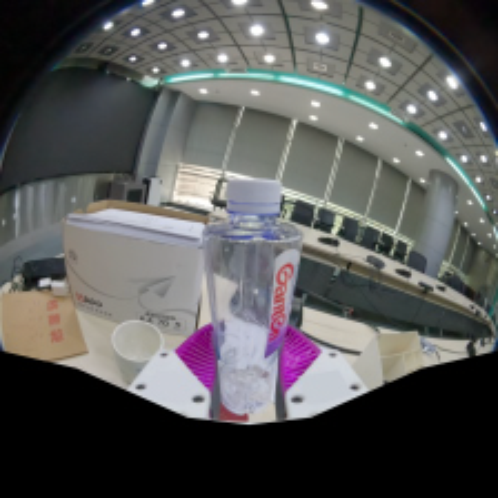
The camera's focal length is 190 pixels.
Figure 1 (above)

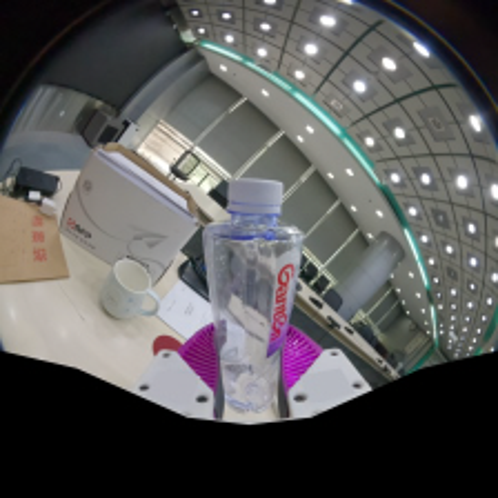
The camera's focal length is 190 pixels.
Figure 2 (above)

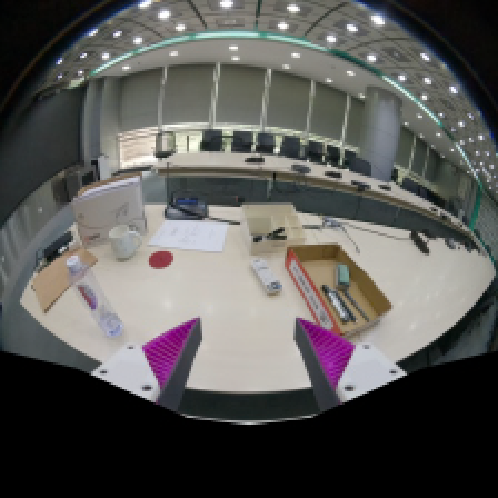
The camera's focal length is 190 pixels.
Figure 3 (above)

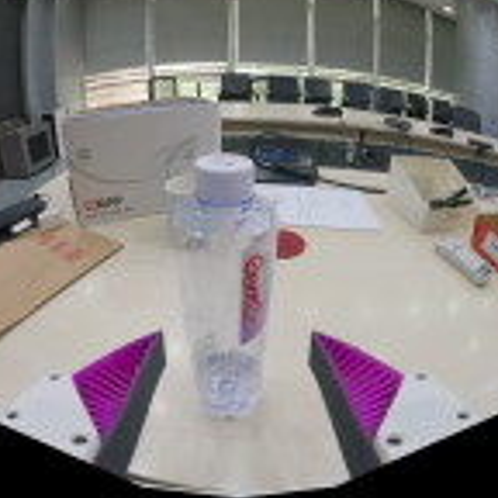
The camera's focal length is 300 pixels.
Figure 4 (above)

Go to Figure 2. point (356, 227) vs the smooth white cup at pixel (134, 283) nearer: smooth white cup at pixel (134, 283)
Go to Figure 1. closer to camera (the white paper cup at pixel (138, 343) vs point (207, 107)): white paper cup at pixel (138, 343)
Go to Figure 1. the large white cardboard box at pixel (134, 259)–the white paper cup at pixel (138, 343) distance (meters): 0.14
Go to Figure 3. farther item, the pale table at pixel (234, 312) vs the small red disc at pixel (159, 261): small red disc
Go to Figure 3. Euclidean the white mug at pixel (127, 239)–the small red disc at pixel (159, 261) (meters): 0.14
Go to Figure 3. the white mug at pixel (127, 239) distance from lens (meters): 0.56
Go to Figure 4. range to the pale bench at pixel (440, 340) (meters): 0.33
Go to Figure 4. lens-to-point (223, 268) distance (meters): 0.16
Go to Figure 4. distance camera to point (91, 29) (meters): 3.54
